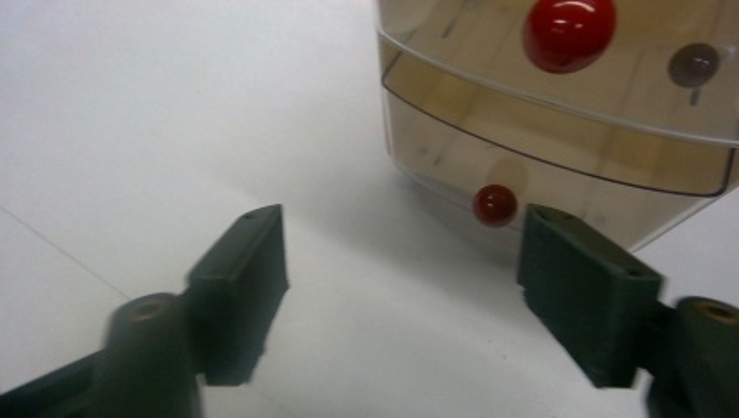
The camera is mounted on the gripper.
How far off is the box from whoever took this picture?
That's 21 cm.
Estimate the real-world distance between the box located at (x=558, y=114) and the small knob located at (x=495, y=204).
Best guess: 10 cm.
